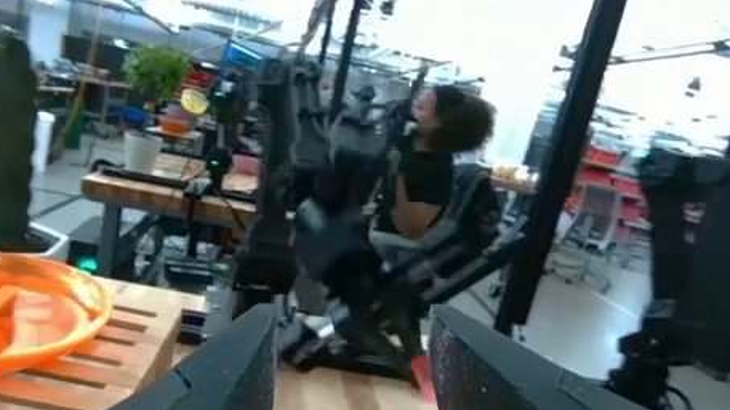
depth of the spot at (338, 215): 19 inches
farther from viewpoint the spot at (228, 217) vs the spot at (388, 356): the spot at (228, 217)
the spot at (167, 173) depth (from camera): 73 inches
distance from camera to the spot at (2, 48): 18 inches
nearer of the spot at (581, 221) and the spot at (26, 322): the spot at (26, 322)
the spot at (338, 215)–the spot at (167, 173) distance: 61 inches
